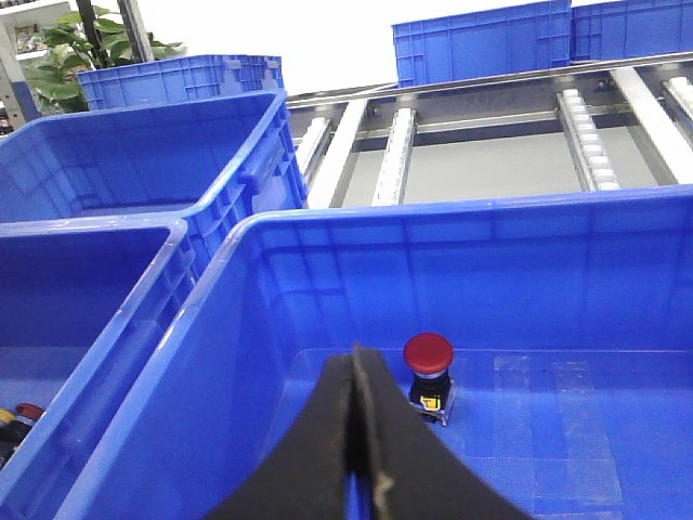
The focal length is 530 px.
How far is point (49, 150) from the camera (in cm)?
81.5
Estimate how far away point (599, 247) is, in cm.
39.9
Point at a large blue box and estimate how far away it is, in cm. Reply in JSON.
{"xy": [210, 163], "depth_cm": 77.7}
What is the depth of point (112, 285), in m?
0.520
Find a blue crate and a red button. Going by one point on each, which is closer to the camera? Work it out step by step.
Blue crate: pixel (518, 38), depth ≈ 118.4 cm
Red button: pixel (427, 351), depth ≈ 40.4 cm
Depths: 40.4 < 118.4
Answer: red button
